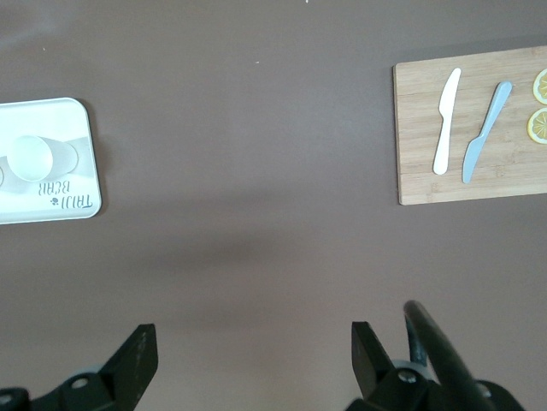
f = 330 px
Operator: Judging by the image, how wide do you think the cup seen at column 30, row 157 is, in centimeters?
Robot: Approximately 6.9 centimeters
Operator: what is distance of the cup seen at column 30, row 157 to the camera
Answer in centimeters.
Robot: Approximately 55.4 centimeters
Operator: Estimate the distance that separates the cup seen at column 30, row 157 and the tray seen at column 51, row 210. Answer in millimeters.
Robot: Approximately 120 millimeters
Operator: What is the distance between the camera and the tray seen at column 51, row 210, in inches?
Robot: Approximately 24.9 inches
